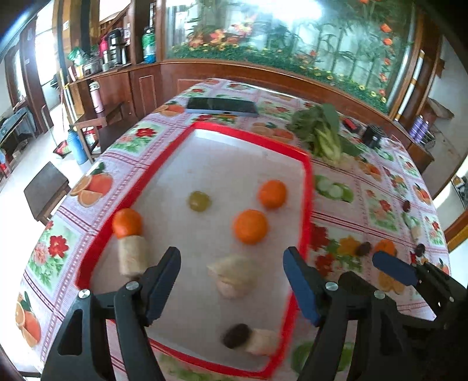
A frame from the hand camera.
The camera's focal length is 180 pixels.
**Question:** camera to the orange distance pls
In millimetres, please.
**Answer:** 157 millimeters.

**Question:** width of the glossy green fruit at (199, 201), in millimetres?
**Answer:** 26 millimeters.

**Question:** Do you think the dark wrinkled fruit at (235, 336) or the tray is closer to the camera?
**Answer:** The dark wrinkled fruit.

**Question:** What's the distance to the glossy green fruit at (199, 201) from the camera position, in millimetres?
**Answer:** 199 millimeters.

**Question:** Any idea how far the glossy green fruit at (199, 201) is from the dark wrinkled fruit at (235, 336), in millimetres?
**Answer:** 143 millimeters.

